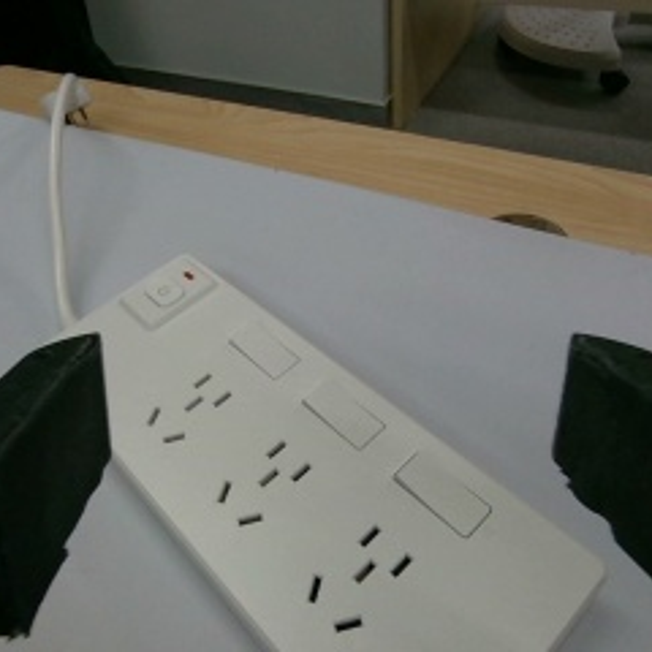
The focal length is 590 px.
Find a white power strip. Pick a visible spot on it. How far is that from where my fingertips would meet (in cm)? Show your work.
Where the fingertips would meet: at (325, 371), depth ≈ 11.2 cm
White power strip: at (365, 547), depth ≈ 18.0 cm
Forward = object depth − fingertip depth = 18.0 − 11.2 = 6.8 cm
Right of the fingertips ≈ 1.8 cm
Down from the fingertips ≈ 5.9 cm
Straight-line distance = √(forward² + right² + down²) = √(6.8² + 1.8² + 5.9²) = 9.2 cm
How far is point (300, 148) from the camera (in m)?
0.418
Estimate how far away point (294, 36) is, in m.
1.422
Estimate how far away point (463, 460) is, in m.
0.194
